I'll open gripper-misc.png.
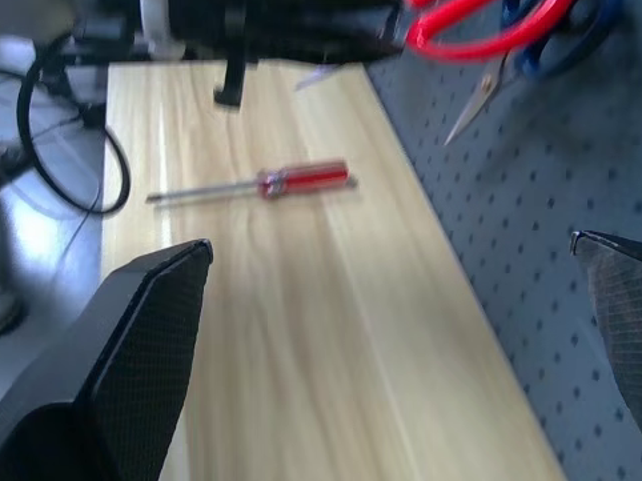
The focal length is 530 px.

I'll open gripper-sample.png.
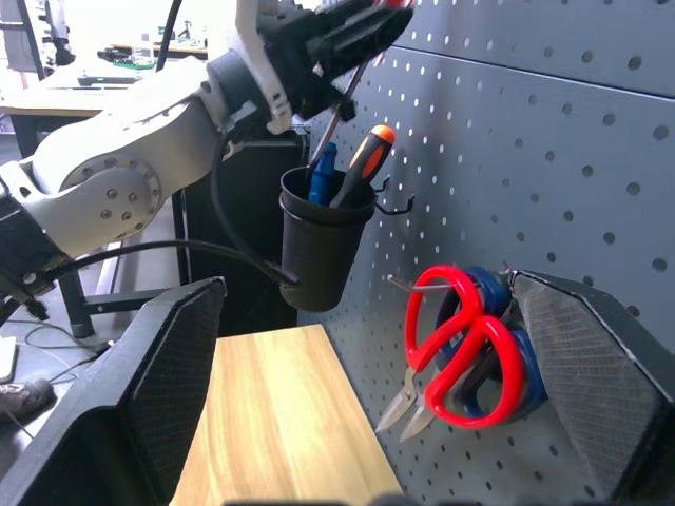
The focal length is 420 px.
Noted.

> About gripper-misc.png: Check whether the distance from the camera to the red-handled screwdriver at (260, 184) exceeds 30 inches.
No.
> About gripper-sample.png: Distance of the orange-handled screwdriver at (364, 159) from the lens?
It's roughly 13.5 inches from the lens.
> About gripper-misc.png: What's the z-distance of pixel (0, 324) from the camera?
40.1 inches or so.
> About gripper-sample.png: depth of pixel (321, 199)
I'd say 14.5 inches.
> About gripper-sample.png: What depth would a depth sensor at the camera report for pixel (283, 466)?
Estimated at 16.2 inches.
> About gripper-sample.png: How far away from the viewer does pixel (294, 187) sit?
Roughly 14.6 inches from the viewpoint.
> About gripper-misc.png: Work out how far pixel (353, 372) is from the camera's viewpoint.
14.8 inches, roughly.
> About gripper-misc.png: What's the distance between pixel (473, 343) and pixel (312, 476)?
6.0 inches
